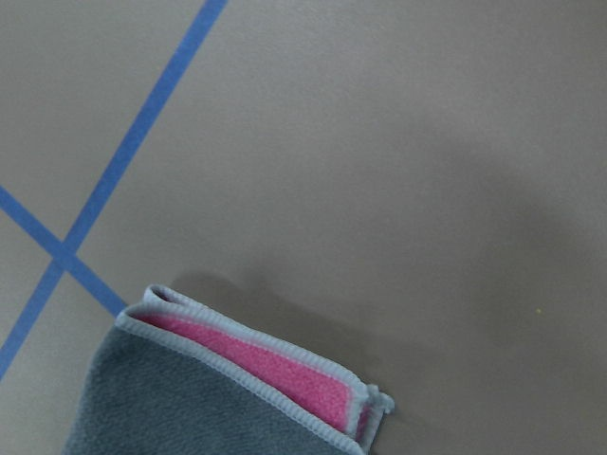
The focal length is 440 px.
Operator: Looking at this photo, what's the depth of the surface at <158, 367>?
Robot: Depth: 18.0 cm.
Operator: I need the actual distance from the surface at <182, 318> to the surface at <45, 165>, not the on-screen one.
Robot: roughly 12.1 cm
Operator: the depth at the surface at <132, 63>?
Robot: It's about 21.5 cm away.
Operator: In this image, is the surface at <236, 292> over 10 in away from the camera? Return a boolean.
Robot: false
